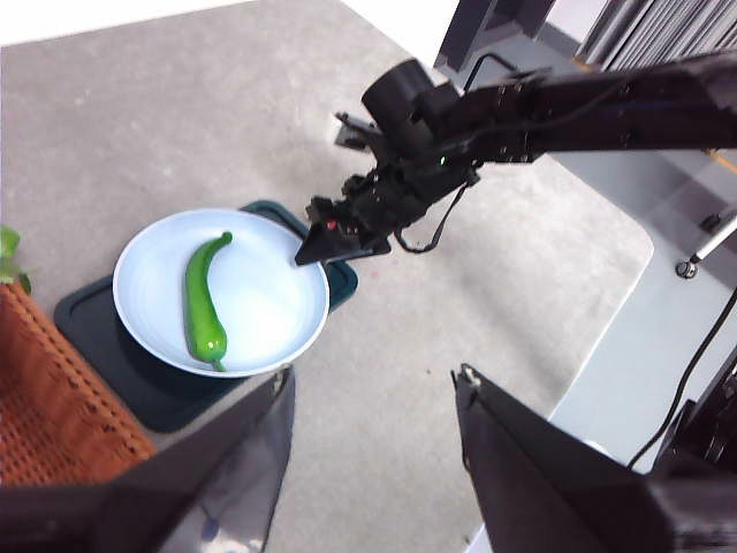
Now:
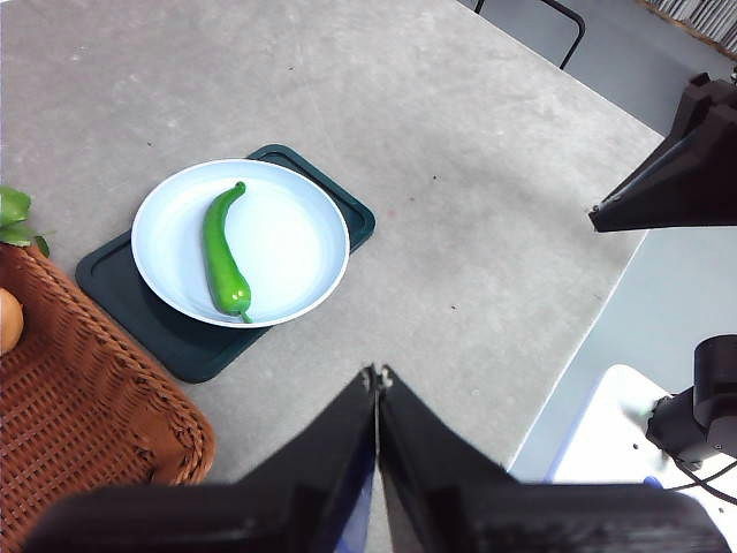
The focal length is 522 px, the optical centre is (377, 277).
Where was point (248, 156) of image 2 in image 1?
[239, 208]
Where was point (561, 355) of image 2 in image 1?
hidden
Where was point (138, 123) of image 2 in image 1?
[134, 169]
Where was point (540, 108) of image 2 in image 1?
[521, 186]
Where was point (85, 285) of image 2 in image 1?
[63, 325]
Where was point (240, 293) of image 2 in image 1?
[216, 341]
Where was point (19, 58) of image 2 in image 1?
[23, 96]
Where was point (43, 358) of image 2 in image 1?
[10, 397]
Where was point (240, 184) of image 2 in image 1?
[226, 234]
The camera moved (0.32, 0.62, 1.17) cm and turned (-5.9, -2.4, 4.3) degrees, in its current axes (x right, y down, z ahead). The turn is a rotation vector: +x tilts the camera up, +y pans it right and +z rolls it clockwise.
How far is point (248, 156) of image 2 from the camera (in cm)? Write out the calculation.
Same point in image 1: (239, 208)
Lens distortion: small
Without the rotation = (239, 208) rotated by (5.9, 2.4, -4.3) degrees = (253, 163)
Shift in y = 163 - 156 = 7 px, too small to triangulate
Depth by eye: about 60.4 cm
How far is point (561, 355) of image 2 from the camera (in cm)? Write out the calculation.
Same point in image 1: hidden, so can't triangulate
Depth by eye: about 54.9 cm
